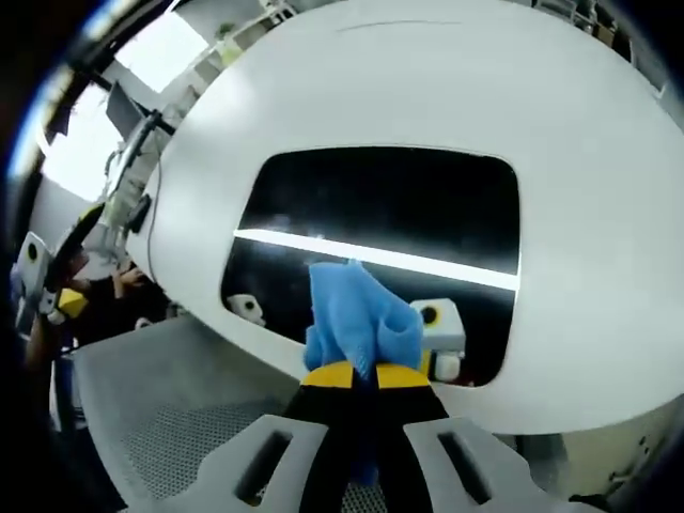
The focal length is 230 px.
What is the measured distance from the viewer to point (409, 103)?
173 mm

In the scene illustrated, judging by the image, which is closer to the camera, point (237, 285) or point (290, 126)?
point (237, 285)

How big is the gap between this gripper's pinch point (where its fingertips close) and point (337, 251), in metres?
0.071

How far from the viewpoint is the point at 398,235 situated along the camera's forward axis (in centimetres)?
14.3

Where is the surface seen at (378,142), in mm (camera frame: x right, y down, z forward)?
(21, -100, 170)

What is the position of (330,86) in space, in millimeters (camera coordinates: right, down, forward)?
(-28, -220, 218)

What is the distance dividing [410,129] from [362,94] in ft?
0.275

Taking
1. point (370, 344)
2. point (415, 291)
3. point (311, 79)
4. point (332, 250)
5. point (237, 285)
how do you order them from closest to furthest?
point (370, 344)
point (415, 291)
point (332, 250)
point (237, 285)
point (311, 79)

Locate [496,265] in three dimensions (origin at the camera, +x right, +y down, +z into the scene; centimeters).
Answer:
(8.7, 0.2, 11.9)

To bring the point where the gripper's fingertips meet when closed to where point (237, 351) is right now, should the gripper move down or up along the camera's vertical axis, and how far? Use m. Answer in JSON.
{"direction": "down", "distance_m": 0.022}

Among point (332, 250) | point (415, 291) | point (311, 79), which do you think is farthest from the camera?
point (311, 79)

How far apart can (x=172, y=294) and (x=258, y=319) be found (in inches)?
6.78

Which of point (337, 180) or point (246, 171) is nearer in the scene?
point (337, 180)

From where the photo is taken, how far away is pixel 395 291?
0.442 feet

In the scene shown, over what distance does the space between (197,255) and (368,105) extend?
0.247 meters

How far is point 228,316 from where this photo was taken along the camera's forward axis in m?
0.178

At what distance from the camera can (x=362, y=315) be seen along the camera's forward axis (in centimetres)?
11.4

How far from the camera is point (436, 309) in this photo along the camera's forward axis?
0.125 meters

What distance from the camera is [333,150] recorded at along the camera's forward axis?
0.180m

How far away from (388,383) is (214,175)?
30.5 cm

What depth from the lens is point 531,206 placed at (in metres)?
0.120

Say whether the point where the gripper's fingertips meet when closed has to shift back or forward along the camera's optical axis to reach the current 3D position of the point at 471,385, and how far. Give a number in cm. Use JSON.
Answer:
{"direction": "back", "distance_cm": 2.1}

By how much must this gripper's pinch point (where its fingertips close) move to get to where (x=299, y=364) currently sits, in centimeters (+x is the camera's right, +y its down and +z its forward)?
(-5.0, 1.9, 1.9)

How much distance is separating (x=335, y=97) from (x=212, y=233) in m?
0.206

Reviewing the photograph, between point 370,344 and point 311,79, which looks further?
point 311,79

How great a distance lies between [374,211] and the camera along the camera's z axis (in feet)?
0.500

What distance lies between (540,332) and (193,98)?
347.9cm
